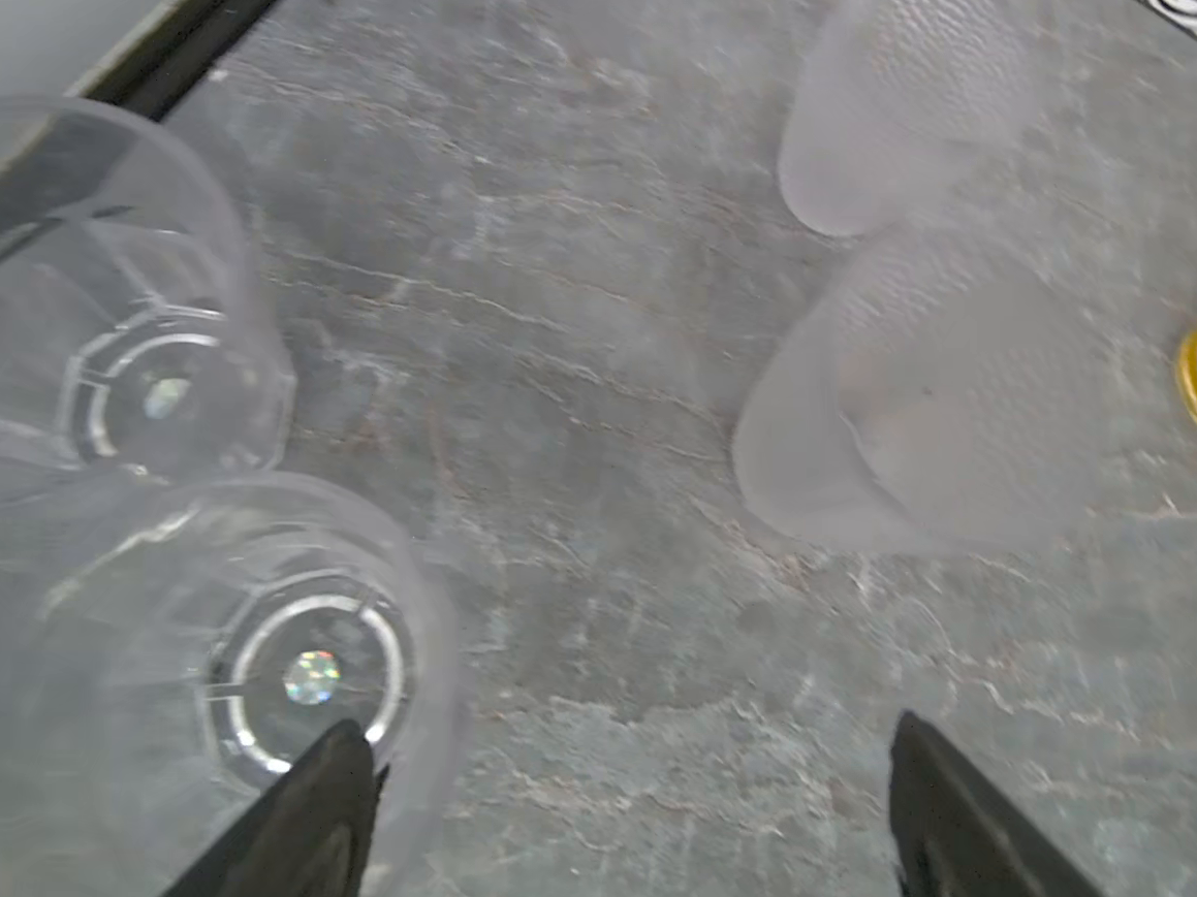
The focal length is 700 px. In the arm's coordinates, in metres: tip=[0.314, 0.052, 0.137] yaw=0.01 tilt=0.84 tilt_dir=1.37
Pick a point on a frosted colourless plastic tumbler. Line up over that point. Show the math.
Frosted colourless plastic tumbler: pixel (93, 342)
Spot straight below the gripper: (532, 684)
Error right in the image: about -0.142 m
Error up in the image: about 0.096 m
Image right, in the arm's axes = (cos(yaw), sin(yaw)) = (cos(0.01), sin(0.01)) = (1.000, 0.010)
Image up, in the arm's axes = (-sin(yaw), cos(yaw)) = (-0.010, 1.000)
Move = error right * image right + error up * image up = -0.142 * (1.000, 0.010) + 0.096 * (-0.010, 1.000) = (-0.143, 0.095) m
Target = tip + move = (0.314, 0.052) + (-0.143, 0.095) = (0.171, 0.147) m
Length of the move = sqrt((-0.143)^2 + 0.095^2) = 0.172 m
Already lined up (within 0.02 m)? 0.172 >= 0.02, so no
